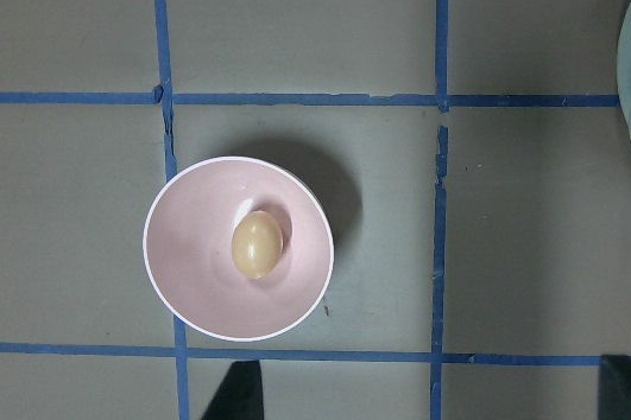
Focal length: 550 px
For a two-finger grasp, how wide is the egg near (257, 243)?
42 mm.

